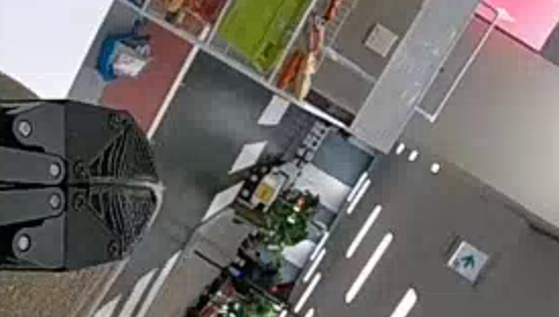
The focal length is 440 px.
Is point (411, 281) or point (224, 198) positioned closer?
point (411, 281)

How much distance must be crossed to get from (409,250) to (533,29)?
3634 mm

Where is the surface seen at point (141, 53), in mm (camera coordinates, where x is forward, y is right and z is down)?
(2342, -707, -536)

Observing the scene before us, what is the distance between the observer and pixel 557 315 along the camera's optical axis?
215.6cm

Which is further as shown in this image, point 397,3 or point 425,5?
point 397,3

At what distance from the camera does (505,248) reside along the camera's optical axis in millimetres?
3089

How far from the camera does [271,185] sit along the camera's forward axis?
366.99 inches

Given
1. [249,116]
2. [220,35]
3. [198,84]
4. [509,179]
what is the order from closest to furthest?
[220,35] < [509,179] < [198,84] < [249,116]

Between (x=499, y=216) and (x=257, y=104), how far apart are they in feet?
12.227

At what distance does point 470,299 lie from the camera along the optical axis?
123.00 inches

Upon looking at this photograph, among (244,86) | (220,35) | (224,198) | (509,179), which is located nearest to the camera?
(220,35)

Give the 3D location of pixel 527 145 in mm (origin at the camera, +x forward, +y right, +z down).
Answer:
(2145, 1250, -68)

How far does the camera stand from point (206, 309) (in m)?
10.972

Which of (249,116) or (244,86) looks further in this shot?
(249,116)

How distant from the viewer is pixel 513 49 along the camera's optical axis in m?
2.143

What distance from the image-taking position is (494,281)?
296.8 cm

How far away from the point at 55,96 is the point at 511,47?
2.101m

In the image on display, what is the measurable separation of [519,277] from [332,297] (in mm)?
5592

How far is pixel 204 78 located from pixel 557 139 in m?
2.736

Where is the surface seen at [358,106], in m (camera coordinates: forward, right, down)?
(2.289, 0.414, -0.268)

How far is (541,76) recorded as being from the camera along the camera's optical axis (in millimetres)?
2126

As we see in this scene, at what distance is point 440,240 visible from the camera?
4.455m

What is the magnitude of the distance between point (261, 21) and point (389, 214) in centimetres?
647.6
